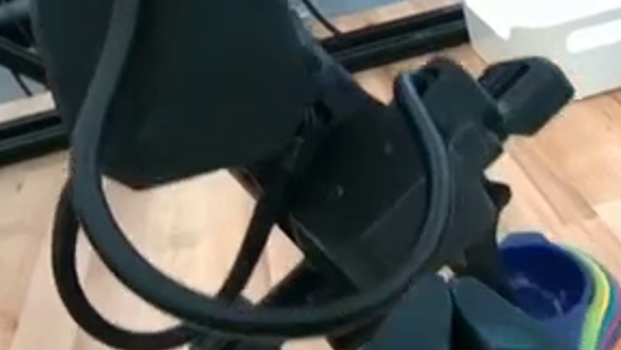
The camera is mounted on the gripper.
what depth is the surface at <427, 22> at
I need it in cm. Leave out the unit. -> 80.1
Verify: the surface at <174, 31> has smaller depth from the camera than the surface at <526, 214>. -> Yes.
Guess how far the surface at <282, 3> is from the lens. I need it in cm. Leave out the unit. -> 17.0
